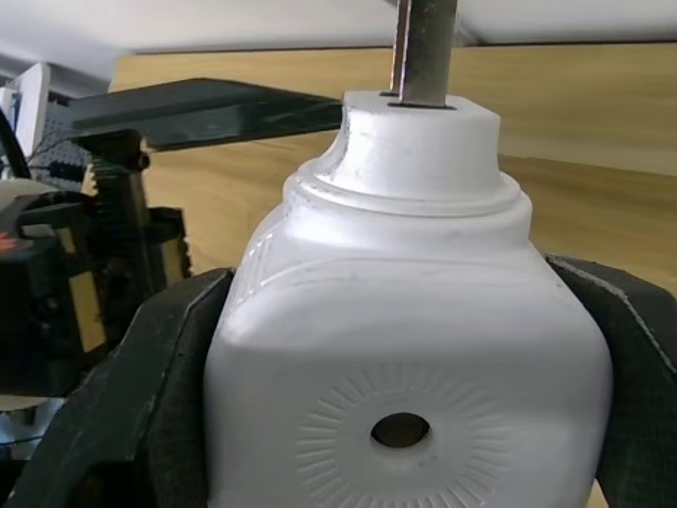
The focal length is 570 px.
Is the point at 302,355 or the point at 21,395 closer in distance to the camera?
the point at 302,355

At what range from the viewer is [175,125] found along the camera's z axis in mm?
137

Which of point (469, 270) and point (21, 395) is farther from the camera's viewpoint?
point (21, 395)

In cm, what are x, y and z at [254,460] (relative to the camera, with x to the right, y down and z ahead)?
(-1.1, 2.8, 7.8)

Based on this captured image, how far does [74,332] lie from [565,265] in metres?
0.111

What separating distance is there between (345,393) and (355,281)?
0.59 inches

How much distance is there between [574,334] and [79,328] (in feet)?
0.372

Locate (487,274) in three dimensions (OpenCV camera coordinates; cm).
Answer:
(1.9, 0.3, 7.4)

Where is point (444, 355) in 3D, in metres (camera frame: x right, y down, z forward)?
(0.013, 0.013, 0.073)

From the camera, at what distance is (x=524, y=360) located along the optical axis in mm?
73

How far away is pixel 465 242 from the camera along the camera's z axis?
0.250 ft

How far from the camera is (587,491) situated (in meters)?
0.083

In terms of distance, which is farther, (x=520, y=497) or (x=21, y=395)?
(x=21, y=395)

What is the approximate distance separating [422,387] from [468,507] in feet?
0.068

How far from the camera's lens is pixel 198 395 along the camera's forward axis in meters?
0.079

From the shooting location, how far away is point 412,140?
75mm

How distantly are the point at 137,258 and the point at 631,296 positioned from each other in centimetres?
12.6

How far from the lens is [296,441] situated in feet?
0.254

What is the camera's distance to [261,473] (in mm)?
79

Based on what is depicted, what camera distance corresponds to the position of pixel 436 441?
0.260ft

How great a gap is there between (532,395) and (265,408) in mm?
35
